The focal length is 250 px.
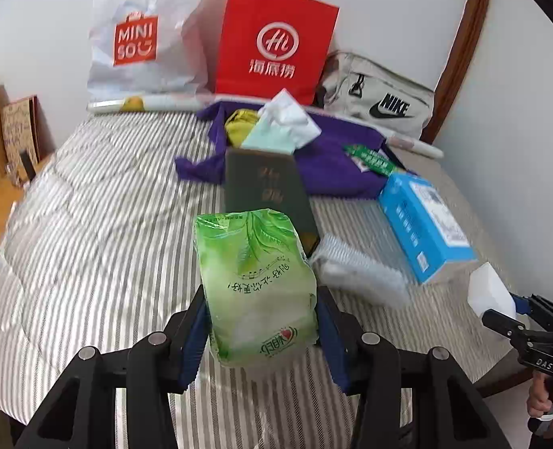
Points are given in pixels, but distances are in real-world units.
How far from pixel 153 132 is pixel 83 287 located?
0.28 meters

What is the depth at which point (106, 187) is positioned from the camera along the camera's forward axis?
257 millimetres

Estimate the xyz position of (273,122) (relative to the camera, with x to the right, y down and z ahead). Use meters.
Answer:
(-0.003, -0.148, 0.335)

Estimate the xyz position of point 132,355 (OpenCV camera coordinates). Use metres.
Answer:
(-0.045, 0.041, 0.060)

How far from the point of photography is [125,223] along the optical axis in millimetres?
229

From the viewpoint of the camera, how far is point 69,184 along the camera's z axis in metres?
0.24

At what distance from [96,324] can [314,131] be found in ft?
1.17

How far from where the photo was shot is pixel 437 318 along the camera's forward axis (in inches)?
9.52

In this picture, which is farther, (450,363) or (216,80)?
(216,80)

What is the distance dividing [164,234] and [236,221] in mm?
152

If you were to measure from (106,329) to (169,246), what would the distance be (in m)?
0.10

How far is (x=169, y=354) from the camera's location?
0.221 feet

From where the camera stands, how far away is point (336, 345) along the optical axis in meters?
0.08

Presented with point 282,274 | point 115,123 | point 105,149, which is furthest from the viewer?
point 115,123

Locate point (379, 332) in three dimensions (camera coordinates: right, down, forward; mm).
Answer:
(106, 108, 216)

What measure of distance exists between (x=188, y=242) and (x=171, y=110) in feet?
1.00

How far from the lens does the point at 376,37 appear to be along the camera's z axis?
499 millimetres

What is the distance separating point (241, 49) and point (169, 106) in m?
0.19

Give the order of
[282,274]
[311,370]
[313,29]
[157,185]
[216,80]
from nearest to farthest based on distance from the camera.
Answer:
[282,274]
[311,370]
[157,185]
[313,29]
[216,80]

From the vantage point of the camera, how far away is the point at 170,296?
194mm

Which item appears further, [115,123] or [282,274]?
[115,123]

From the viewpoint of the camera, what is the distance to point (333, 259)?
260 millimetres

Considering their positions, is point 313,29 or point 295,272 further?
point 313,29
